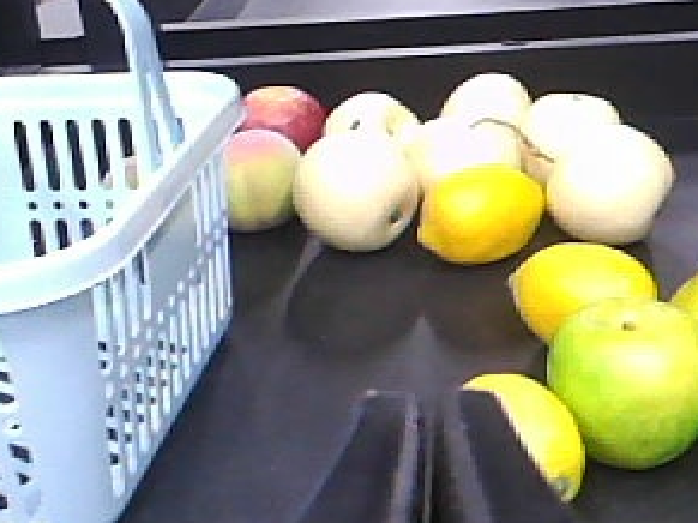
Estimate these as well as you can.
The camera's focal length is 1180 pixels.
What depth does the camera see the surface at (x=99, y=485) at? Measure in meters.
~0.552 m.
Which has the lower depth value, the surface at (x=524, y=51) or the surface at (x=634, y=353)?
The surface at (x=634, y=353).
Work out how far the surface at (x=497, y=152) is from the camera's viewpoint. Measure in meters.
~0.822 m.
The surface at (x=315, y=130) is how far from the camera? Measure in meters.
~0.934 m.
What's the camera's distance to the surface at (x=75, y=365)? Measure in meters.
~0.517 m.
